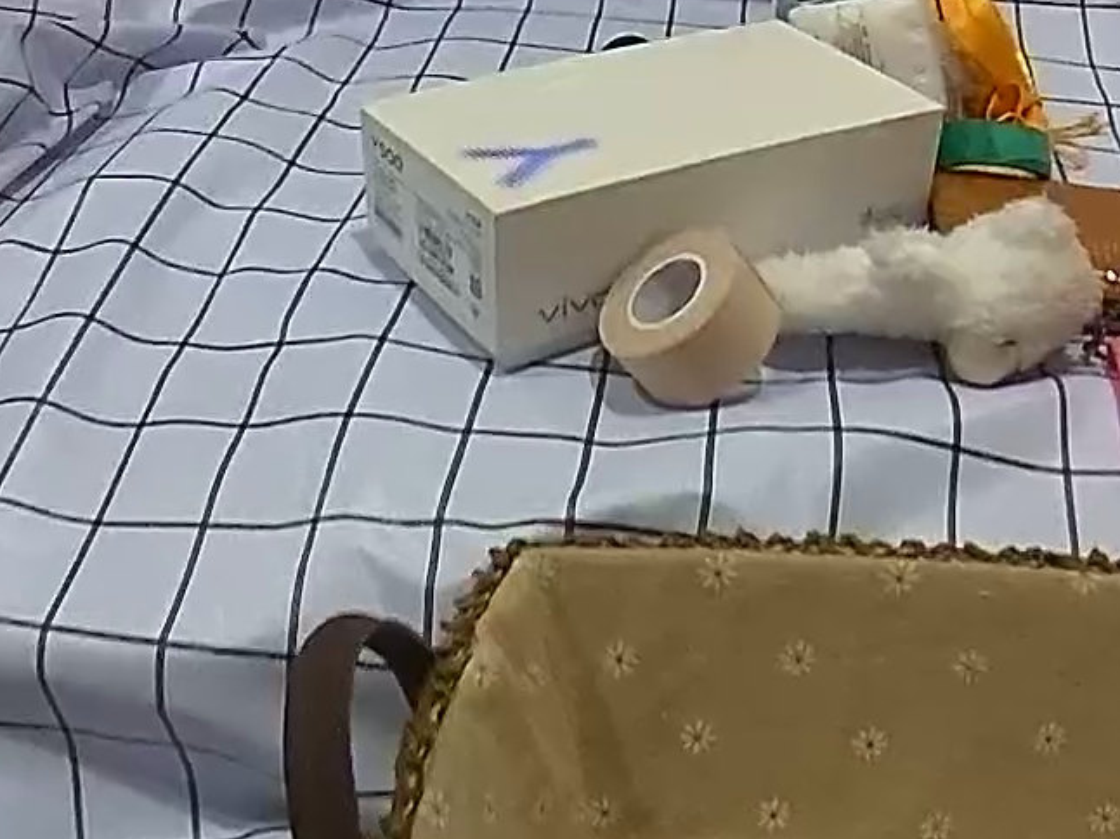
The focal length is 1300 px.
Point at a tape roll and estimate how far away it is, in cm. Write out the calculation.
Pixel: (692, 316)
Edges: (630, 376), (755, 272)
Apparent size = √((755 − 630)² + (376 − 272)²) = 163 px
Actual size ≈ 4.7 cm
Distance from the camera = focal length × actual size / apparent size = 1300 × 4.7 / 163 = 37.5 cm
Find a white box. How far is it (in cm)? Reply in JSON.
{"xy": [640, 182], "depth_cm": 37.3}
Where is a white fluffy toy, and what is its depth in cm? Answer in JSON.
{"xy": [944, 286], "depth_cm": 35.2}
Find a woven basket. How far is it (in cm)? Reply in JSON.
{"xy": [970, 590], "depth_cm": 32.0}
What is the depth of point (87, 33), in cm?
52.4
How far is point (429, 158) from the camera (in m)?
0.383
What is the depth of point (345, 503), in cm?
35.6
